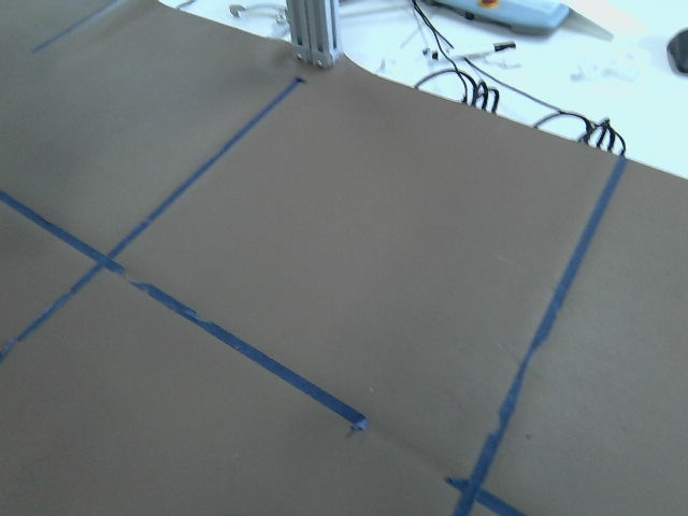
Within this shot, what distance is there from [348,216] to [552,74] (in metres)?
0.571

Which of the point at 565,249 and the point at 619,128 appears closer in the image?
the point at 565,249

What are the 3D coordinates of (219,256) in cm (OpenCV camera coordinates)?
(-12.7, 0.0, 50.1)

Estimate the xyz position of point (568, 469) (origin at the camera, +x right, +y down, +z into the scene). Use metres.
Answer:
(0.166, 0.159, 0.369)

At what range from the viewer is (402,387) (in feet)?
1.348

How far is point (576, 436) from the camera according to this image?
0.384 meters

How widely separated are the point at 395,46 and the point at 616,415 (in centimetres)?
76.5

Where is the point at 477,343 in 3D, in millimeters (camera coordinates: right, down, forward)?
(116, 77, 437)

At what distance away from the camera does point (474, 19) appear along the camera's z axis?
0.956 meters

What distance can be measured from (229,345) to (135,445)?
105mm

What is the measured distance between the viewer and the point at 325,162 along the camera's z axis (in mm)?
589

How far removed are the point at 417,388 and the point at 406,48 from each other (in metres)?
0.725

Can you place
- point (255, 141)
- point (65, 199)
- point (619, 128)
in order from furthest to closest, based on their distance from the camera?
point (619, 128) → point (255, 141) → point (65, 199)

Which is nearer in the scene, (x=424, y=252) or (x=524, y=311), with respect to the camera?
(x=524, y=311)

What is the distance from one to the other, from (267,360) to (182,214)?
0.678 ft

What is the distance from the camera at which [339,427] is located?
0.390 meters

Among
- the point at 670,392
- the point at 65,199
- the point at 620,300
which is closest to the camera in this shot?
the point at 670,392

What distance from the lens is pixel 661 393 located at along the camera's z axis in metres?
0.406

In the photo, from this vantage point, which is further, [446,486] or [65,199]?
[65,199]

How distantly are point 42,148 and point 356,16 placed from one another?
665 mm

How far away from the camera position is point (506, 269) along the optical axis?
0.488 metres

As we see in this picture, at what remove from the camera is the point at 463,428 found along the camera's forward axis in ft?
1.277

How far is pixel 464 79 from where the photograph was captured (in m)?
0.866
